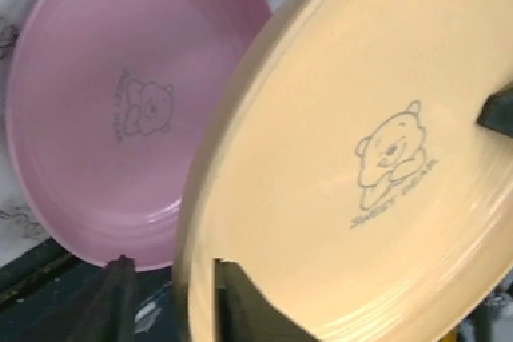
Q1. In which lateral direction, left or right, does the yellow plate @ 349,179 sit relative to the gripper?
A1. right

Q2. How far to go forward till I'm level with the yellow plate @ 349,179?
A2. about 4.5 cm

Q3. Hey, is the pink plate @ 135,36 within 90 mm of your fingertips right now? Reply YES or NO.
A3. NO

